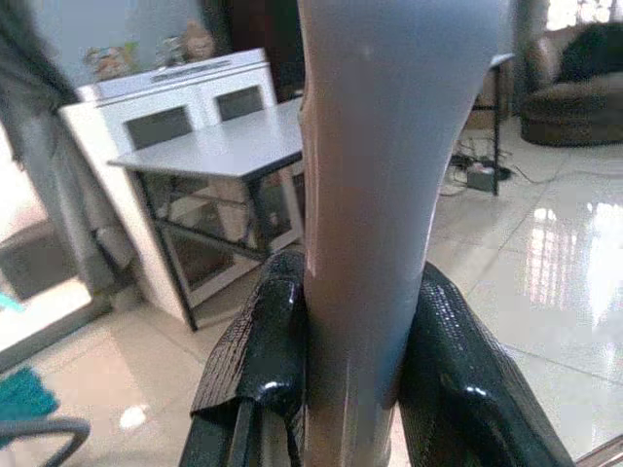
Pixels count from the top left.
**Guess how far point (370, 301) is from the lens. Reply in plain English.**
Along the camera's viewing axis, point (370, 301) is 6.1 centimetres out.

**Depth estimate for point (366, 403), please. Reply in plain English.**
In camera coordinates, point (366, 403) has a depth of 7.3 centimetres.

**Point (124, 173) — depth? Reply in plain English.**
The distance between the lens and point (124, 173) is 116.2 centimetres.

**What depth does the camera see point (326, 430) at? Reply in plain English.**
By my estimate, point (326, 430) is 8.0 centimetres from the camera.

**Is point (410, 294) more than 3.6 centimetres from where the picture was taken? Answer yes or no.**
Yes

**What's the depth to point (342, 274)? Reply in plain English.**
By my estimate, point (342, 274) is 6.0 centimetres from the camera.

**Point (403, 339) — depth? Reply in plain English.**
In this image, the depth of point (403, 339) is roughly 6.8 centimetres.

